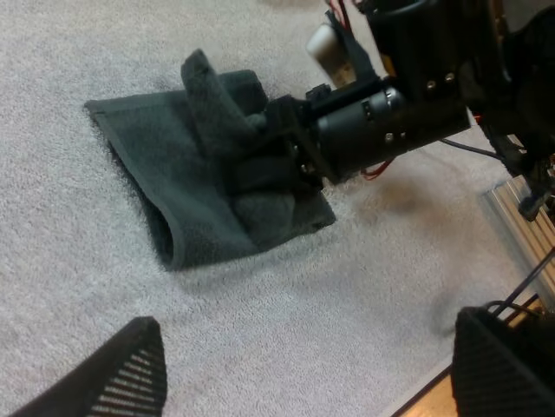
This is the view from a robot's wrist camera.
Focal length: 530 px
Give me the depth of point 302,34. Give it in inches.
22.5
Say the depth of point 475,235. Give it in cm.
57.7
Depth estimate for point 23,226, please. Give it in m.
0.339
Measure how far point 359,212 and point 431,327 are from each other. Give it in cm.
12.4
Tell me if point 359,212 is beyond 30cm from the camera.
yes
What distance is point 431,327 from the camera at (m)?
0.486
